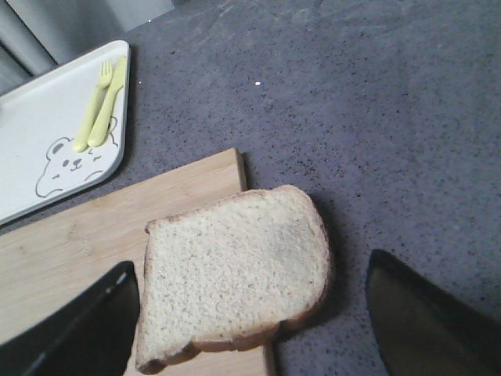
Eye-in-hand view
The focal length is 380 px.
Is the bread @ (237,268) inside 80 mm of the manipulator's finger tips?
no
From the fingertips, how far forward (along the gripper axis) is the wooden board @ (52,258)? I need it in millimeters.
210 mm
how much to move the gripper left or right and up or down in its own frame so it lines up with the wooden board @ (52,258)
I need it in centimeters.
left: 18.4 cm, down: 12.2 cm
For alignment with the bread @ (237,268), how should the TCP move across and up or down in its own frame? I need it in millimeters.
left: 11 mm, down: 76 mm
